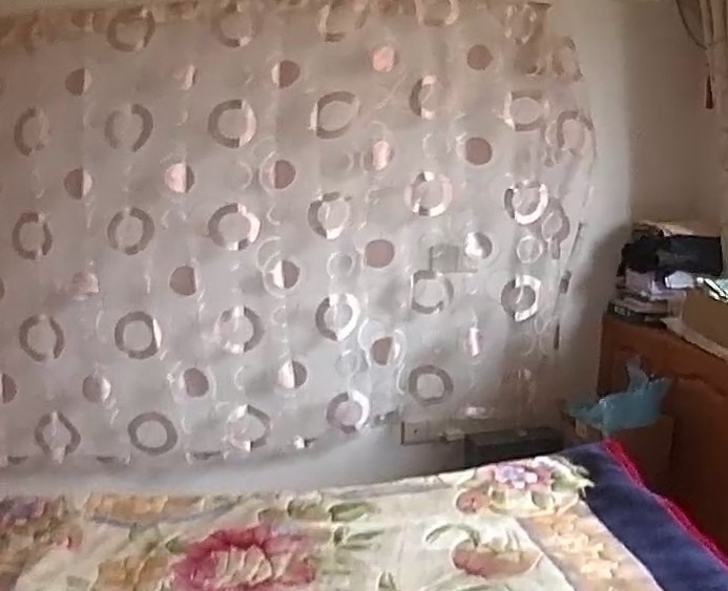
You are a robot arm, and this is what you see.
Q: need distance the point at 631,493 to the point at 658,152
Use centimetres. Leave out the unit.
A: 144.4
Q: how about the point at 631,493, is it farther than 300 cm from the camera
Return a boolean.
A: false
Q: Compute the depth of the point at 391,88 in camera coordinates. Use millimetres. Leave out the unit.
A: 1985
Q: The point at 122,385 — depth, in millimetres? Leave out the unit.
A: 1941
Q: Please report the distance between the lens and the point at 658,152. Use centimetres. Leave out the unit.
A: 219.9
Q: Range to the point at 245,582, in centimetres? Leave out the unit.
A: 103.7
